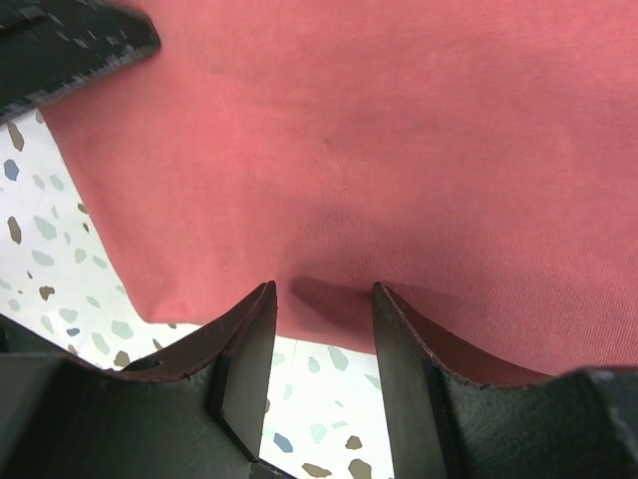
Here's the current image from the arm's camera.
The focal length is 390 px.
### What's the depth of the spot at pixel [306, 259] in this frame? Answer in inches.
That's 6.5 inches.

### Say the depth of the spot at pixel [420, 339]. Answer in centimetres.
I'd say 9.0 centimetres.

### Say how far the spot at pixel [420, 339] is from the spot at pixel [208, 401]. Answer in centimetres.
Close to 4.8 centimetres.

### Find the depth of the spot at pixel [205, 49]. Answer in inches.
5.9 inches from the camera.

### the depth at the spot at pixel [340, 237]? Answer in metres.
The depth is 0.156 metres.

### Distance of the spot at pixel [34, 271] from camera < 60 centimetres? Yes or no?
yes

